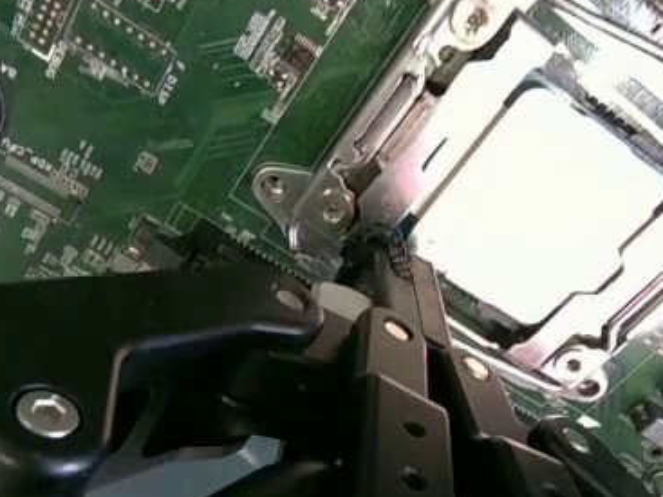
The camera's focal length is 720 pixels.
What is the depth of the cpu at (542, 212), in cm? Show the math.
Physical span ≈ 4.4 cm
Edge pixels: (479, 298), (606, 128)
Span in pixels = √((606 − 479)² + (298 − 128)²) = 212 px
Depth = focal length × physical span / span in pixels = 720 × 4.4 / 212 = 14.9 cm
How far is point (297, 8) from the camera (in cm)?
13.8
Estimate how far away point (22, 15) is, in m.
0.140
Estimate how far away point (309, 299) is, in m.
0.120
